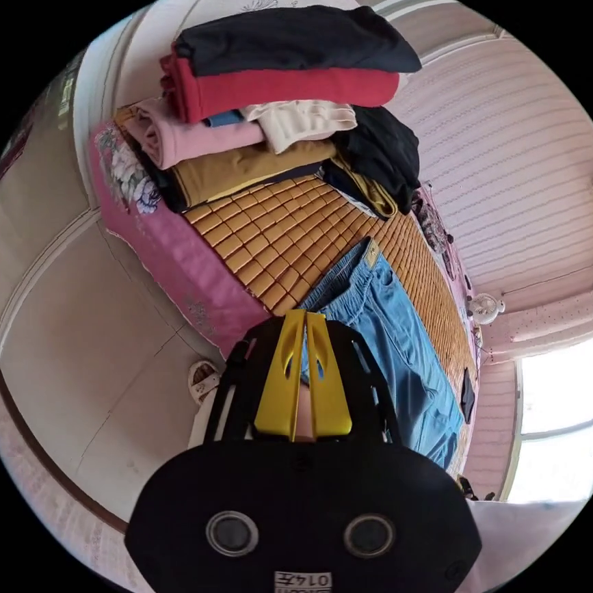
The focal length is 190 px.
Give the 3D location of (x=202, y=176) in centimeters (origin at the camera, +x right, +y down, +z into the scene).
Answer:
(-12.9, -16.2, 21.6)

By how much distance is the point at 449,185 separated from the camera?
1.351m

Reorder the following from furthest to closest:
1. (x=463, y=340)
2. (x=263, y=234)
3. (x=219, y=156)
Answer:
(x=463, y=340)
(x=263, y=234)
(x=219, y=156)

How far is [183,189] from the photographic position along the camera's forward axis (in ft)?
0.677

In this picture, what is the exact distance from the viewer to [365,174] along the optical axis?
14.71 inches

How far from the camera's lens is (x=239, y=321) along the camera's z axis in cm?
29.6

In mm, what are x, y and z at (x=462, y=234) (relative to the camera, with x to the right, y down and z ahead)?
(1782, -719, 1558)

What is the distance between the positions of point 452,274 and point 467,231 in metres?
1.023

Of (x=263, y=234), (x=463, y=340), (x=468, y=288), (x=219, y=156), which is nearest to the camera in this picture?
(x=219, y=156)

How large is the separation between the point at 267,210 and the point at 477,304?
1731 millimetres

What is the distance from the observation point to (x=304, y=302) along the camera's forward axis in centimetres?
31.3

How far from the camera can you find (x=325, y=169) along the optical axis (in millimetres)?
431

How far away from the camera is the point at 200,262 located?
10.82 inches

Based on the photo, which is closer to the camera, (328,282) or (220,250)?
(220,250)

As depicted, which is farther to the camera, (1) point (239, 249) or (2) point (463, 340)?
(2) point (463, 340)

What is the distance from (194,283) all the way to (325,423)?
0.965 feet

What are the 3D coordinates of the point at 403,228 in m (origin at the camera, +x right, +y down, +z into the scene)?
(0.442, -0.290, 0.702)

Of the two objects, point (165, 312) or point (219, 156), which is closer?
point (219, 156)

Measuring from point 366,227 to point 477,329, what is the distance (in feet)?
5.176

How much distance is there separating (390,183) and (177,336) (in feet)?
2.803

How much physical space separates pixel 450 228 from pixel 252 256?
2.275 m

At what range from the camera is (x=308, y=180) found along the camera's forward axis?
43.2 cm

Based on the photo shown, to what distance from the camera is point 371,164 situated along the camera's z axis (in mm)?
358
